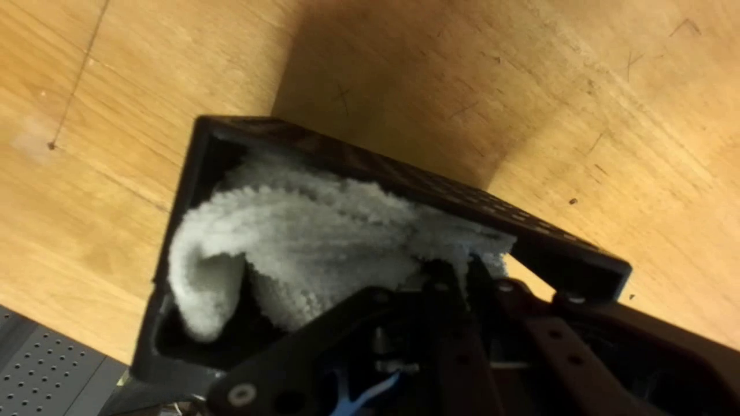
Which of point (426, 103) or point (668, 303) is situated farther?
point (668, 303)

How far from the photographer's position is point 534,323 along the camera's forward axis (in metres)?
0.101

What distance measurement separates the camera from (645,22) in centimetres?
21.2

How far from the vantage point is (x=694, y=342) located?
101mm

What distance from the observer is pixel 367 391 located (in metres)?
0.113

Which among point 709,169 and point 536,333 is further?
point 709,169

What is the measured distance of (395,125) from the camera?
239 mm

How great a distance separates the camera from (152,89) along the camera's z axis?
0.233m

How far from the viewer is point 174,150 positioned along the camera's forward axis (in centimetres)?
24.9

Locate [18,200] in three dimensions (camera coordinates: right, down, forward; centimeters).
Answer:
(-22.3, -0.7, 26.8)

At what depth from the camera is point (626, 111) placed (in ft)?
0.765

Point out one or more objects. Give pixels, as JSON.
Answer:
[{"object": "box", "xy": [358, 162]}, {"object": "white towel", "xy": [289, 231]}]

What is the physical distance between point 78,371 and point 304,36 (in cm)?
92.8

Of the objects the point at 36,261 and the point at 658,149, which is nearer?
the point at 658,149

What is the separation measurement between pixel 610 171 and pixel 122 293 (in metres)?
0.333

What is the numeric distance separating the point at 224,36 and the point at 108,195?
12.8 cm

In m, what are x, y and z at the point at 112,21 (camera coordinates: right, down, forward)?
(-0.132, -0.097, 0.217)

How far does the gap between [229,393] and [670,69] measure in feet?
0.839
